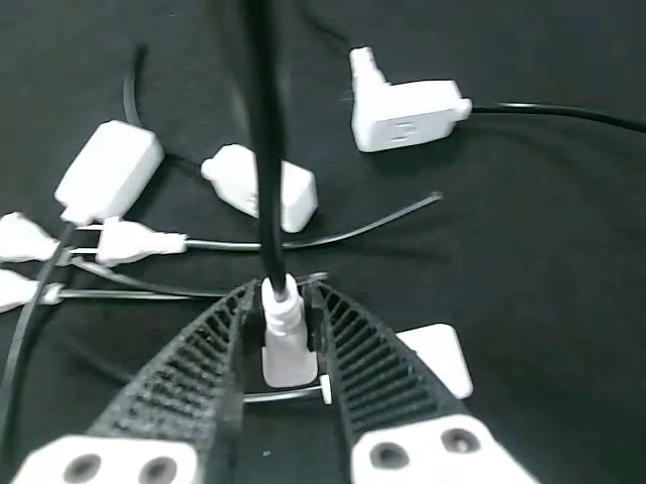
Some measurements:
Pixel (452,197): less than 57 cm from camera? True or false?
=> true
Say the depth of the black table near (544,251).
=> 21.6 cm
Range to the angled outlet near (408,111)?
=> 22.4 cm
Pixel (369,399) is how far from the camera?
=> 8.7 cm
How far is the white plug near (285,349) from me, looking through this camera?
=> 12.6 cm
i need the depth for pixel (258,157)
=> 7.2 cm
distance from camera to pixel (371,168)?
=> 24.1 cm
